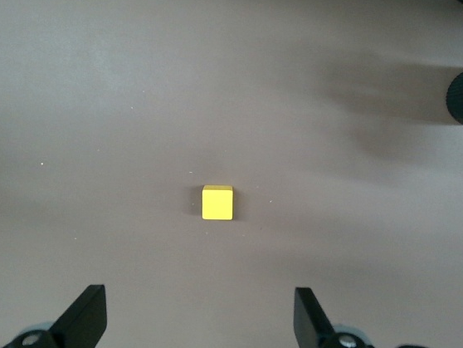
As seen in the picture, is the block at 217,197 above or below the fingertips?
In the picture, the block at 217,197 is above the fingertips.
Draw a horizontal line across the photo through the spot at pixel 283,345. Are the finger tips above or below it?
The finger tips appear above the spot at pixel 283,345 in the photo.
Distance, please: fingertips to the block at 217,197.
Close to 36.1 cm.
